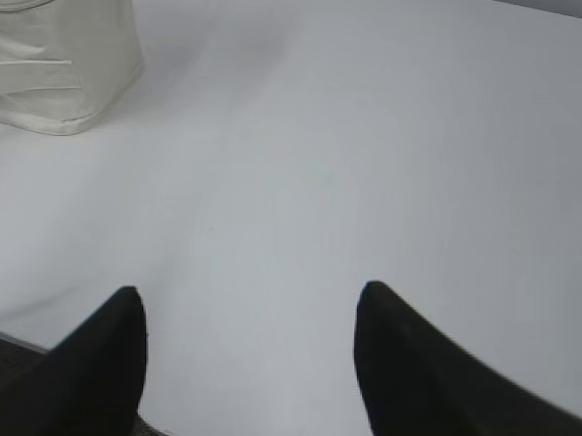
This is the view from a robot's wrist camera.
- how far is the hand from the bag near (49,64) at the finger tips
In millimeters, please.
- 350 mm.
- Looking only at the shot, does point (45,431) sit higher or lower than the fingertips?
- Lower.
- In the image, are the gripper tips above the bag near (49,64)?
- No.
